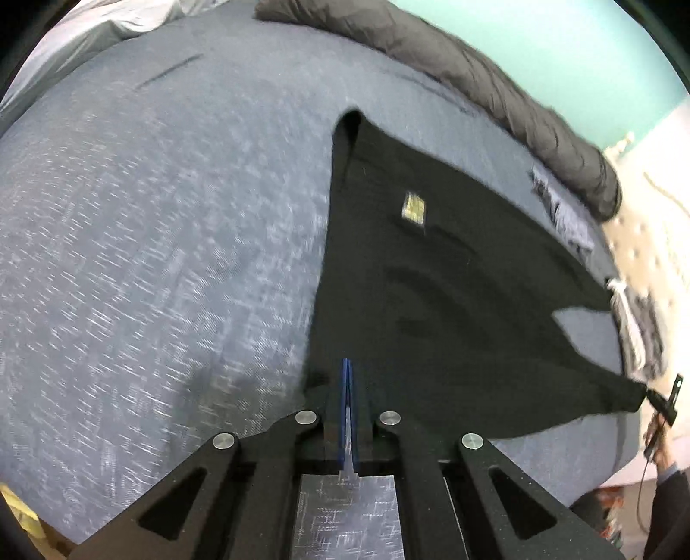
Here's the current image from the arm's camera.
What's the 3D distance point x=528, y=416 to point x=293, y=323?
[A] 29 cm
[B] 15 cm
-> A
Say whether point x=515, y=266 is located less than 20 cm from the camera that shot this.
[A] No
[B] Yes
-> A
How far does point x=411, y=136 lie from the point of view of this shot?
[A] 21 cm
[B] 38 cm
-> B
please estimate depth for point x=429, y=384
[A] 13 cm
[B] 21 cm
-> B
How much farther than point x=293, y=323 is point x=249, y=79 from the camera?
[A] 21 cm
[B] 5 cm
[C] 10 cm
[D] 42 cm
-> C
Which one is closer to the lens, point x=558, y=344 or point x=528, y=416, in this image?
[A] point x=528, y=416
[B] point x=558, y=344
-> A
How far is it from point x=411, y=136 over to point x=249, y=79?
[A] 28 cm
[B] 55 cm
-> A
